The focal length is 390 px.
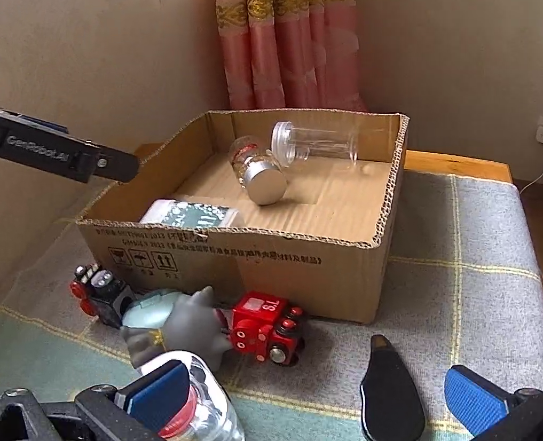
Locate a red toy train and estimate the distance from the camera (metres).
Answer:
(267, 327), 0.249 metres

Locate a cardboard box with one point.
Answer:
[309, 265]

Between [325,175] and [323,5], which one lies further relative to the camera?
[323,5]

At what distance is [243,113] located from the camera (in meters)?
0.489

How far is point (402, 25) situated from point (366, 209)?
107.9 centimetres

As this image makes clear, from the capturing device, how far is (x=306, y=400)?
24.2 cm

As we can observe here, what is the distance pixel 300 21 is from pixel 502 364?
0.766m

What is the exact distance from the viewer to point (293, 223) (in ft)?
1.208

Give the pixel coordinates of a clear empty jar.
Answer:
(312,142)

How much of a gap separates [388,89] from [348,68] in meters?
0.342

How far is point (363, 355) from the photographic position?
26.4 cm

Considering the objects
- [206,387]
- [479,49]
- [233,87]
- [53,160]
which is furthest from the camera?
[479,49]

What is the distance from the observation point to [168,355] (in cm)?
24.0

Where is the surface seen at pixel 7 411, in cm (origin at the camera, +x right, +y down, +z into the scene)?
(-6.5, 4.2, 7.1)

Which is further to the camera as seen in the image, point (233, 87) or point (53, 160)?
point (233, 87)

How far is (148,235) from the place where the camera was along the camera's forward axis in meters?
0.296

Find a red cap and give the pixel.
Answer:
(179,418)

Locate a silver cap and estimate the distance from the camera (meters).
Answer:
[259,170], 0.378 meters

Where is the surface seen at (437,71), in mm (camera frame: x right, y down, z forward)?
(545, -528, 1213)

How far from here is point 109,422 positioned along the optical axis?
0.236 ft

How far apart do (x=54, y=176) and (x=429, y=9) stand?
1.190 meters

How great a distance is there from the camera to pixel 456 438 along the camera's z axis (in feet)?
0.651
